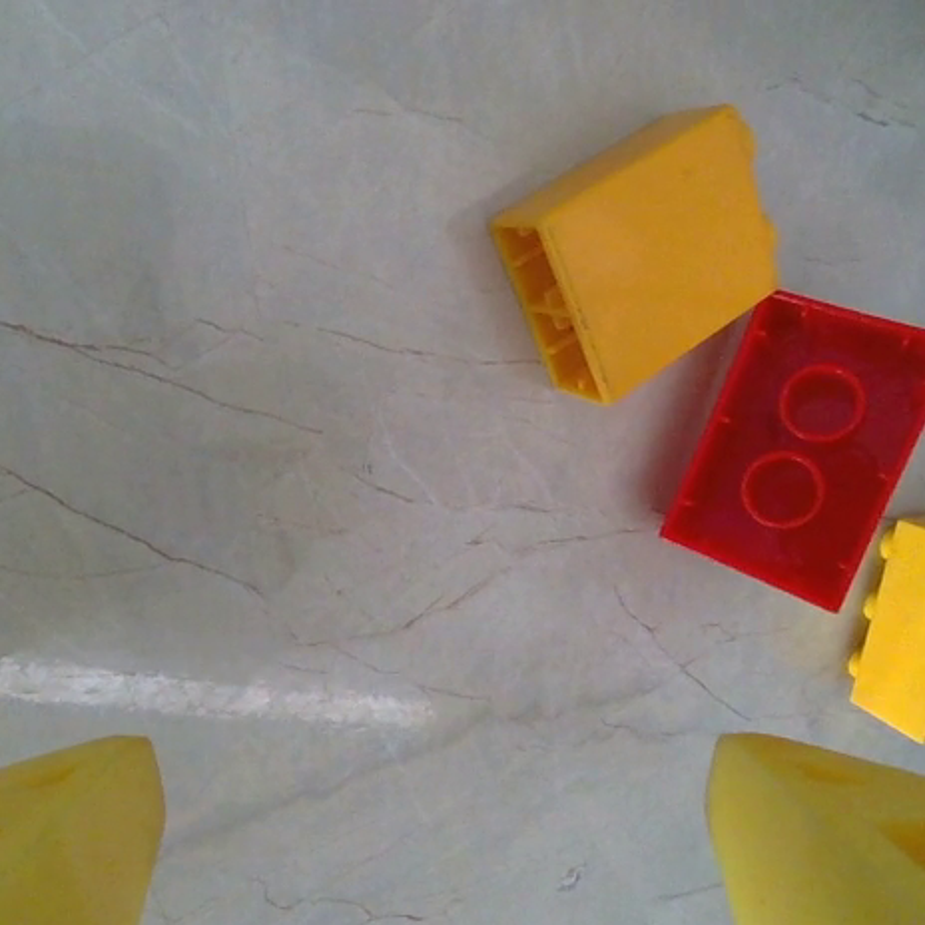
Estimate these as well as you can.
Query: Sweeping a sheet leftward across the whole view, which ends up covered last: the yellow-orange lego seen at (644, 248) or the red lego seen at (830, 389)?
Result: The yellow-orange lego.
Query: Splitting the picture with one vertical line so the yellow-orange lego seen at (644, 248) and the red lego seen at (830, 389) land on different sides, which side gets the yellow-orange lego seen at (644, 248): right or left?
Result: Left.
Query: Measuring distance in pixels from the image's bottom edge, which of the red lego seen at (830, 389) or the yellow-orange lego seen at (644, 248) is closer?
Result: The red lego.
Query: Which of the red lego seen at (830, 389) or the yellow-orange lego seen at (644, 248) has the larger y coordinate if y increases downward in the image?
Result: The red lego.
